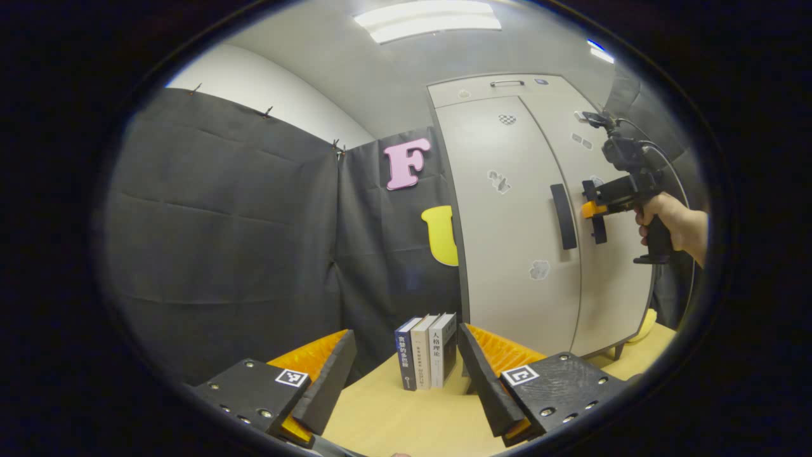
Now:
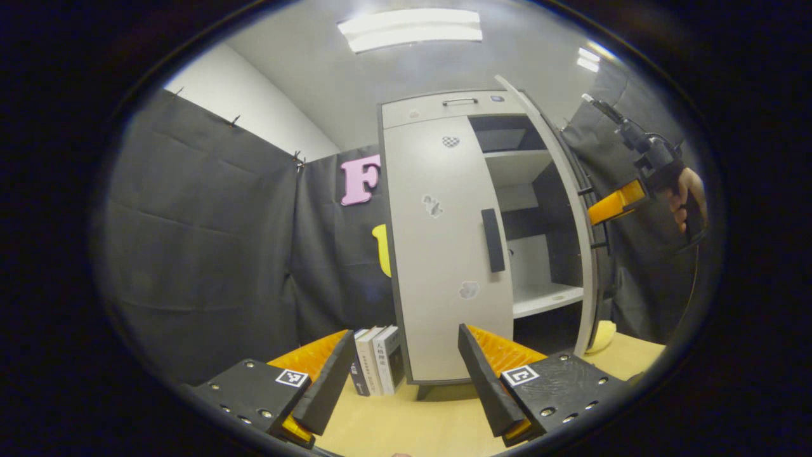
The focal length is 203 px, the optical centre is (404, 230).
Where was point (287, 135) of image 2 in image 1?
[322, 125]
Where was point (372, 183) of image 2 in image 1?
[418, 166]
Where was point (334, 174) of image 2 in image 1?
[377, 160]
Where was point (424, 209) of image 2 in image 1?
[490, 184]
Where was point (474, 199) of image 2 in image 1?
[540, 174]
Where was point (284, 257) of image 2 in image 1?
[328, 245]
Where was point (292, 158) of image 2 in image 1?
[331, 146]
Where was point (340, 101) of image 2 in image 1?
[373, 91]
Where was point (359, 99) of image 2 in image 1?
[391, 88]
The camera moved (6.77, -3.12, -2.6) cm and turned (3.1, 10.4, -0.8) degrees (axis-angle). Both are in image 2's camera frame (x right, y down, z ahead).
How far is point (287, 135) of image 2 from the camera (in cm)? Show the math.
In image 1: (322, 125)
Lens distortion: too large to triangulate
Depth ≈ 141.8 cm
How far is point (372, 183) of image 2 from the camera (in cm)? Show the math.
In image 1: (418, 166)
Lens distortion: too large to triangulate
Depth ≈ 107.8 cm
